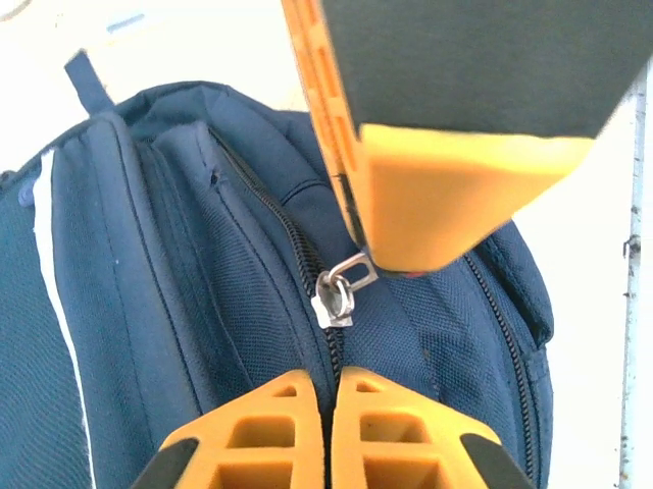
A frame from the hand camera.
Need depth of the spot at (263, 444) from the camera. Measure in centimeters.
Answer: The camera is 7 centimeters from the spot at (263, 444).
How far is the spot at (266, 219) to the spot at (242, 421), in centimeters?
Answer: Close to 7 centimeters.
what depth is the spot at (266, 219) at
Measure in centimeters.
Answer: Depth: 12 centimeters.
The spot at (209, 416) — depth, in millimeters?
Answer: Its depth is about 70 millimeters.
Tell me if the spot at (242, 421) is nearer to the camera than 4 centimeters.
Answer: no
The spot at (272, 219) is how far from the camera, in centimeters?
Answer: Estimated at 12 centimeters.
